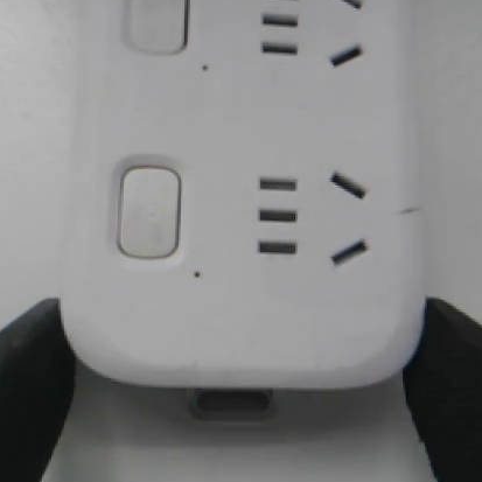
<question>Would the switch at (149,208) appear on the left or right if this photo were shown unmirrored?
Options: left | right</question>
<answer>left</answer>
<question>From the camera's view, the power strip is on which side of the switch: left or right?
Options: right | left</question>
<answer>right</answer>
